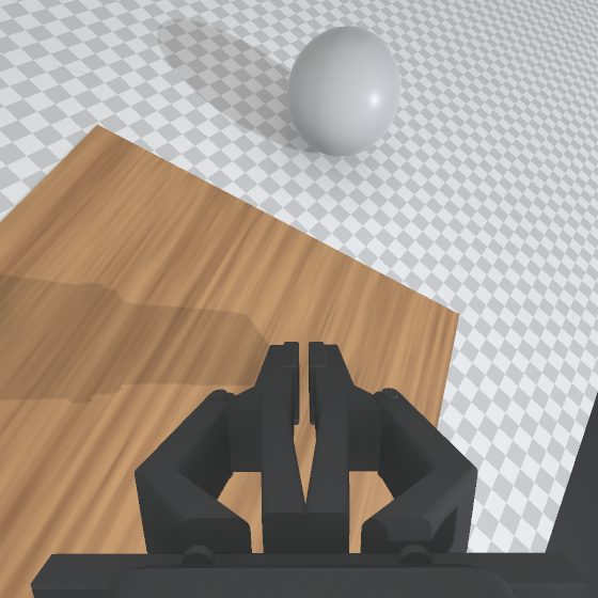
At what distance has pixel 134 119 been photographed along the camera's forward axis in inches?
6.97

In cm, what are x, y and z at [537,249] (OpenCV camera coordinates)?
(15.4, -3.2, 22.8)

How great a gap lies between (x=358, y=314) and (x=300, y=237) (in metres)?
0.048

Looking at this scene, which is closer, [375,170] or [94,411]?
[94,411]

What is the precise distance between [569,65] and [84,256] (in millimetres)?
438

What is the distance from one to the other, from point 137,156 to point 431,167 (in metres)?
0.174

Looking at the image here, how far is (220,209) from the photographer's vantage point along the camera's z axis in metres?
0.172

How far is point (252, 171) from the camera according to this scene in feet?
0.611

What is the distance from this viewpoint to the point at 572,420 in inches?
7.40

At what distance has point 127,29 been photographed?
19.6 centimetres

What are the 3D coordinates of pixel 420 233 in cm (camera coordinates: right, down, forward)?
(7.0, -3.8, 20.4)

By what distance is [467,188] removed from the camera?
230mm

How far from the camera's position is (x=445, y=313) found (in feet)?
0.618

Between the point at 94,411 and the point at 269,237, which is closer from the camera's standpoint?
the point at 94,411

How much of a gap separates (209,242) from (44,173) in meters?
0.076

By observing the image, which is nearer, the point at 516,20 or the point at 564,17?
the point at 516,20

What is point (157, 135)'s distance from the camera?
178mm

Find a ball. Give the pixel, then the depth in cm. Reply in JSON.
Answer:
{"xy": [344, 91], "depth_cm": 15.7}
